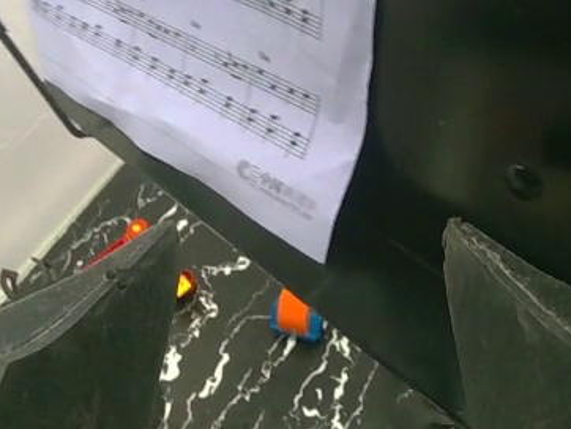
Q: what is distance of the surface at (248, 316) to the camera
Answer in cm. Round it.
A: 71 centimetres
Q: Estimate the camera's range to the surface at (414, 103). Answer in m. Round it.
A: 0.17 metres
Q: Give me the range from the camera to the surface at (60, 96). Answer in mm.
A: 283 millimetres
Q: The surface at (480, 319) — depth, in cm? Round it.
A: 12 centimetres
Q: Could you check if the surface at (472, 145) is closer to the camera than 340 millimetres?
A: yep
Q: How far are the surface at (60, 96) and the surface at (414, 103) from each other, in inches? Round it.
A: 7 inches
